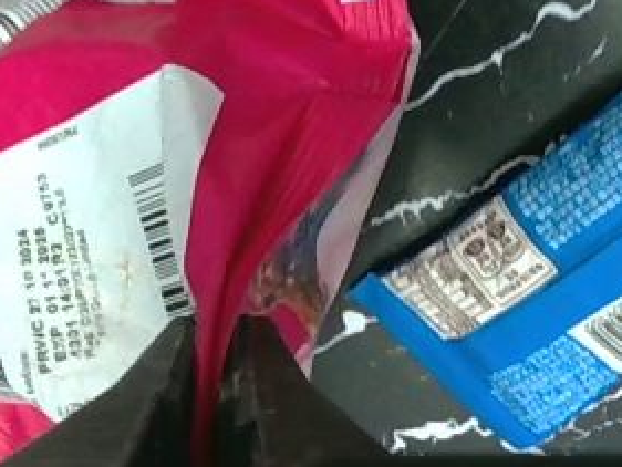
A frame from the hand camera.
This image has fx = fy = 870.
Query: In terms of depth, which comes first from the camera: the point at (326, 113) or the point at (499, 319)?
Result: The point at (326, 113)
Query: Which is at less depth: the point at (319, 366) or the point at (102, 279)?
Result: The point at (102, 279)
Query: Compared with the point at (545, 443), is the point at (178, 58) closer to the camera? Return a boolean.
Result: True
